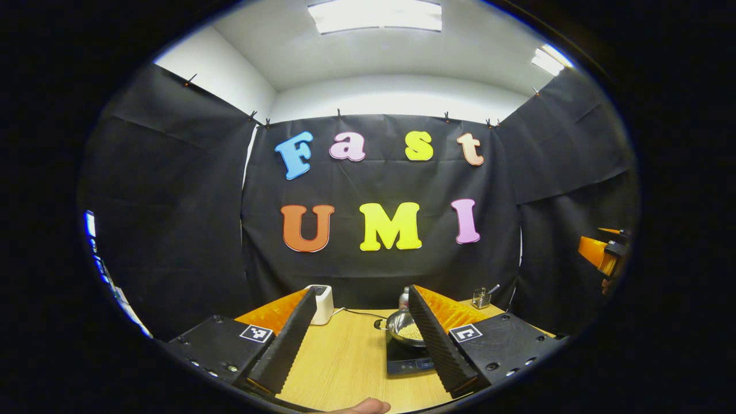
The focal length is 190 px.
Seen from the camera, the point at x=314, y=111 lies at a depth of 1.721m.
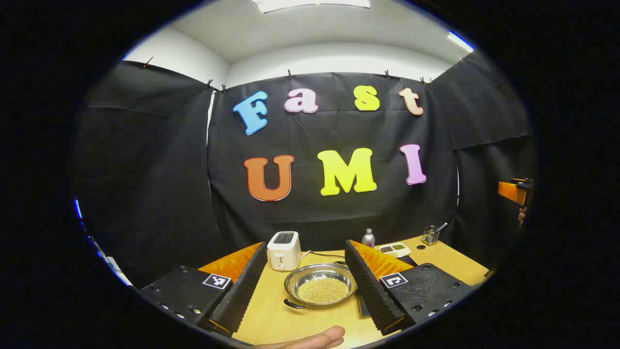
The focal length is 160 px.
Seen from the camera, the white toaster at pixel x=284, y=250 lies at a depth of 0.555m.
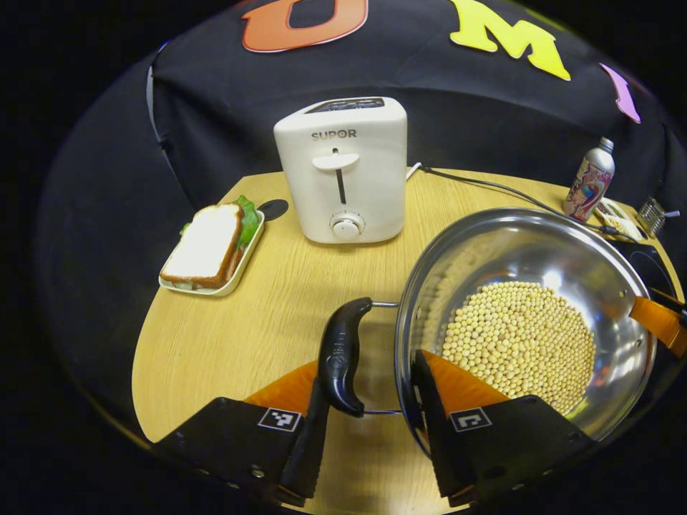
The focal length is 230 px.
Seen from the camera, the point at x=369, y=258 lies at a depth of 0.243m.
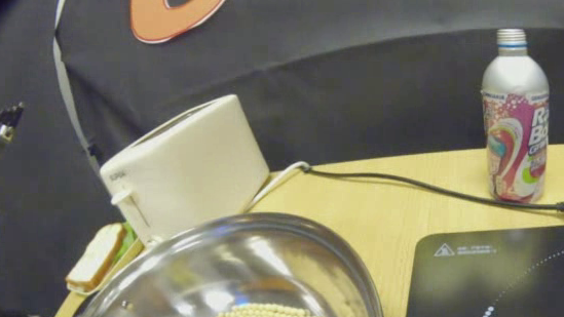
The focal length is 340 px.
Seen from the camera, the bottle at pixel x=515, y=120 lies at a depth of 0.234m.
